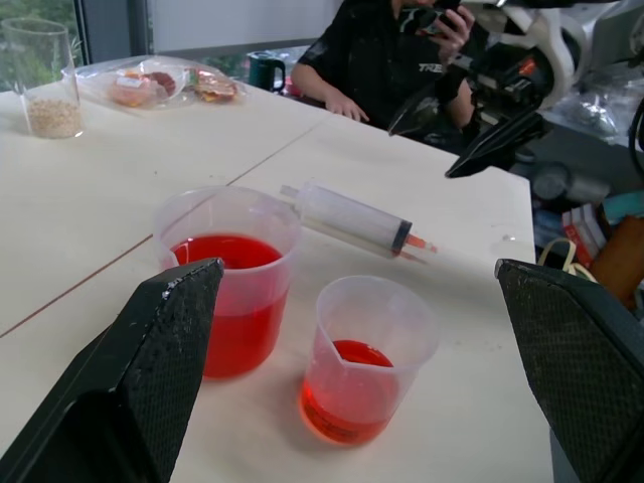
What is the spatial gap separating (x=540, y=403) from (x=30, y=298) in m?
0.345

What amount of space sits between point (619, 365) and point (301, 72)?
1.113m

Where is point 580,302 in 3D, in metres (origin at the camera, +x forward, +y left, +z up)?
(0.070, -0.046, -0.010)

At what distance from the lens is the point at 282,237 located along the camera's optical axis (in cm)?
28.2

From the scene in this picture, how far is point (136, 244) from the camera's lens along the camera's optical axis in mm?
369

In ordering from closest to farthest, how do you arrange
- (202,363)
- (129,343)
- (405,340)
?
(129,343) < (202,363) < (405,340)

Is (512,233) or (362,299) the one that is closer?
(362,299)

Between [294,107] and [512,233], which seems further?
[294,107]

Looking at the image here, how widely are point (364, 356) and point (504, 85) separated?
21.9 centimetres

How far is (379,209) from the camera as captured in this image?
50.5 cm

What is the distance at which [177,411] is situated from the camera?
72 millimetres

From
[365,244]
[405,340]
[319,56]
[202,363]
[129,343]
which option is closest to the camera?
[129,343]

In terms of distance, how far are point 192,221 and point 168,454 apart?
9.11 inches

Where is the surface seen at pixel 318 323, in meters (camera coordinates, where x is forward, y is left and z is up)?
(0.233, 0.002, -0.046)

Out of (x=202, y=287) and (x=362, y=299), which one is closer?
(x=202, y=287)

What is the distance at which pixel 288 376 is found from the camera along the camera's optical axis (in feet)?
0.964

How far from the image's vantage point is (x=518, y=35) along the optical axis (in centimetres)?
28.1

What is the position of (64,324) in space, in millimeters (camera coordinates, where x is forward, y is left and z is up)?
(289, 188, -59)

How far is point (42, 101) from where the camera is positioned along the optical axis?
46.8 cm

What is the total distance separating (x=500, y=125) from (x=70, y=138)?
498 mm

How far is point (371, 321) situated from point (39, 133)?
18.41 inches

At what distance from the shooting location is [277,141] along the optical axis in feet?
2.038

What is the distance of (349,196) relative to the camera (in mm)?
513
